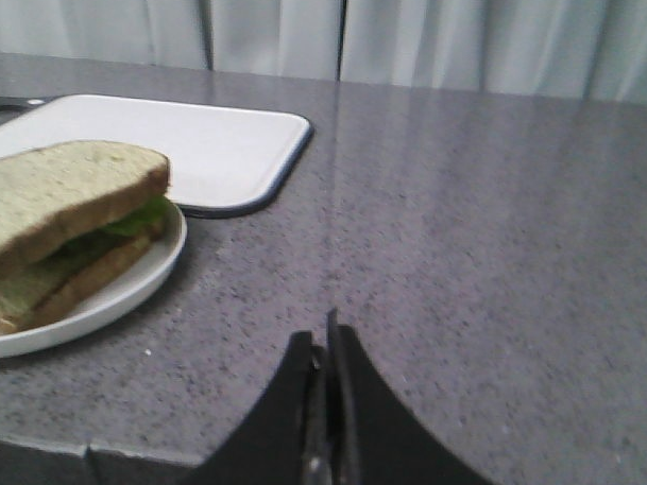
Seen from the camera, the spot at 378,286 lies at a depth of 334 mm.
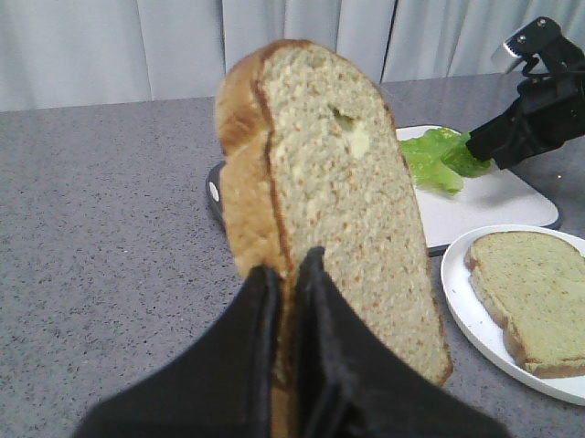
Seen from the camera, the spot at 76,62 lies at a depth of 638 mm.
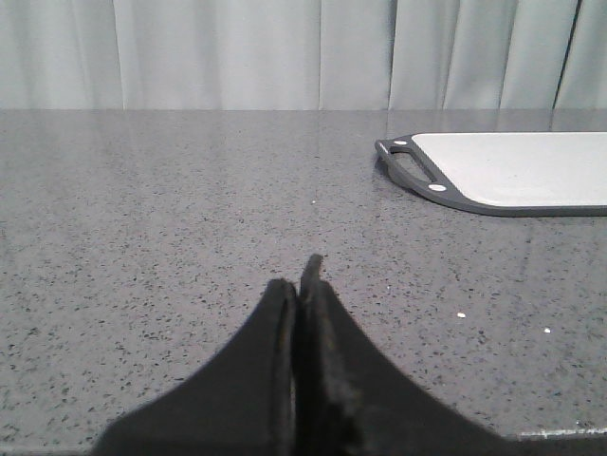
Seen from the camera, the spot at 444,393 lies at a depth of 207 mm.
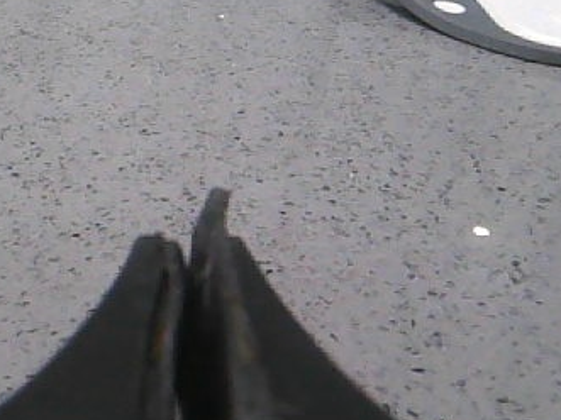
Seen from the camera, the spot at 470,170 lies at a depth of 296 mm.
